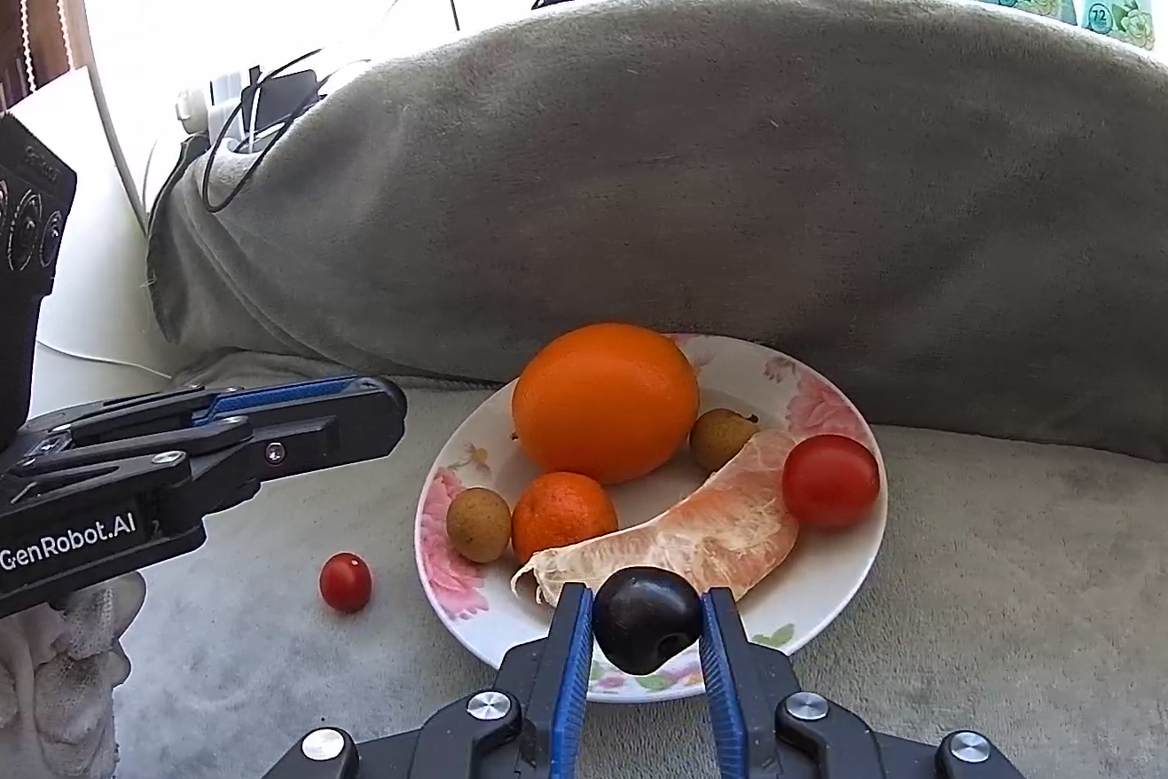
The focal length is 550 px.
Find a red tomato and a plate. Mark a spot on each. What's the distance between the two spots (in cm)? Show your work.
Red tomato: pixel (830, 474), depth ≈ 16.6 cm
Plate: pixel (795, 601), depth ≈ 16.1 cm
Gap in the image plane ≈ 4.1 cm
Depth gap = 16.6 - 16.1 = 0.5 cm
Distance = √(gap in the image plane² + depth gap²) = √(4.1² + 0.5²) = 4.1 cm
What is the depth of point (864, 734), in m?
0.07
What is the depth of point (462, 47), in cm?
17.2
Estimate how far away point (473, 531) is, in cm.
18.5
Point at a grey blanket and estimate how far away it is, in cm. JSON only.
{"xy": [998, 221], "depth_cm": 15.5}
